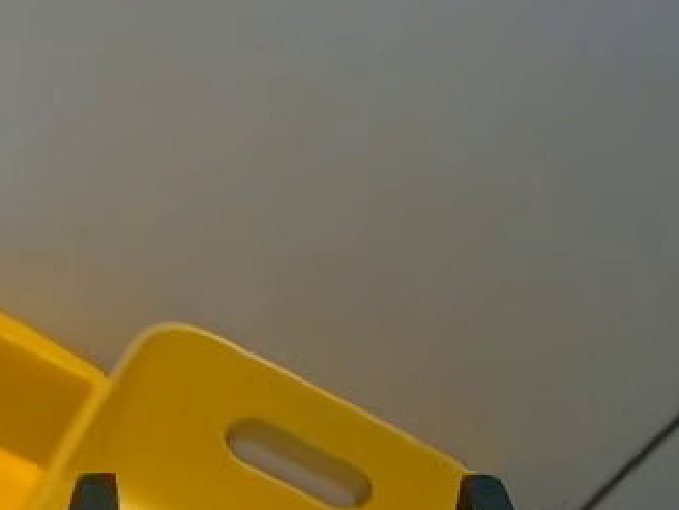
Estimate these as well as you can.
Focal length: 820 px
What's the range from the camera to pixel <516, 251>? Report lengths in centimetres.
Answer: Roughly 35.4 centimetres.
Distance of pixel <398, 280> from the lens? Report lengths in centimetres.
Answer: The depth is 36.3 centimetres.
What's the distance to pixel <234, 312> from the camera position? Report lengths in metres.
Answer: 0.376 metres or so.
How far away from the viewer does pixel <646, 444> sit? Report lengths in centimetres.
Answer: Somewhere near 38.7 centimetres.
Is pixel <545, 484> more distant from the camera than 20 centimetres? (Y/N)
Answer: Y.
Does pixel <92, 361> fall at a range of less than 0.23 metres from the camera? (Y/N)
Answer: N.
